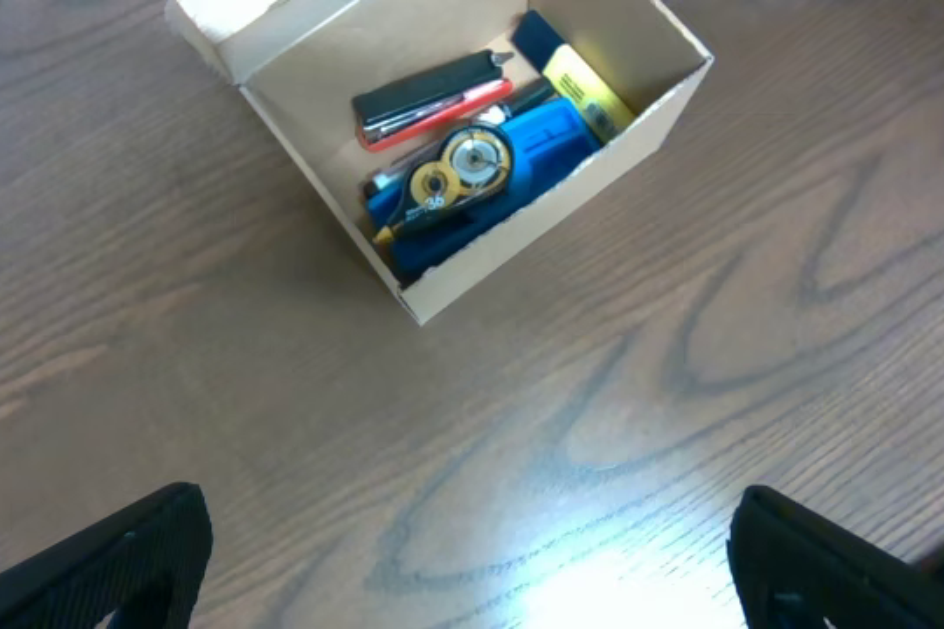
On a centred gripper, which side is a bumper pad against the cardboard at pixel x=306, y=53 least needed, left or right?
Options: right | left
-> right
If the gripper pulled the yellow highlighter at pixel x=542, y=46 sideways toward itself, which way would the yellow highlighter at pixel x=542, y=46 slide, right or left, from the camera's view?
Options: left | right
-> left
